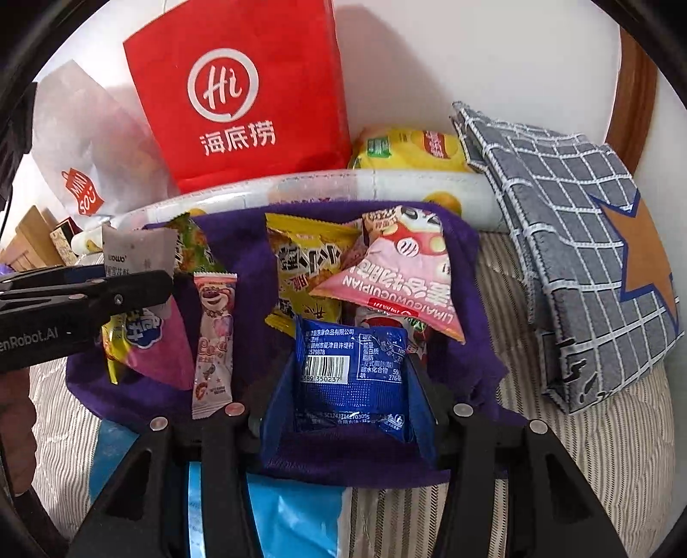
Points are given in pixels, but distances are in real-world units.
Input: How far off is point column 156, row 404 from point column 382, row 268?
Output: about 19.0 cm
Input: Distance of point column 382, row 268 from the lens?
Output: about 13.2 cm
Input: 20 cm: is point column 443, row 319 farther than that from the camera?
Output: no
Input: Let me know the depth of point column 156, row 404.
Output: about 14.9 cm
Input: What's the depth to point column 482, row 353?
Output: about 12.7 cm
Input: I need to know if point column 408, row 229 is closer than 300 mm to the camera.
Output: yes
